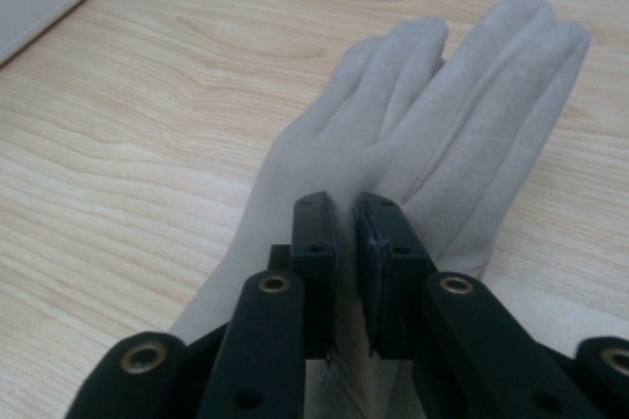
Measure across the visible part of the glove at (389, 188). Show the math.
Physical span ~ 6.7 cm
Endpoints: (284, 130), (491, 244)
Span in the image = sqrt((491 - 284)**2 + (244 - 130)**2) = 236 px
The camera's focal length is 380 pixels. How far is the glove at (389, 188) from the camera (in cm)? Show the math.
Distance = focal length * physical span / span in the image = 380 * 6.7 / 236 = 10.8 cm
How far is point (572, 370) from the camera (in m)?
0.057
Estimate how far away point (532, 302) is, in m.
0.131
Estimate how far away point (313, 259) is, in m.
0.075
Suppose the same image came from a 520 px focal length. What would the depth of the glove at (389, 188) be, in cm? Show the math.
Distance = focal length * physical span / span in the image = 520 * 6.7 / 236 = 14.8 cm
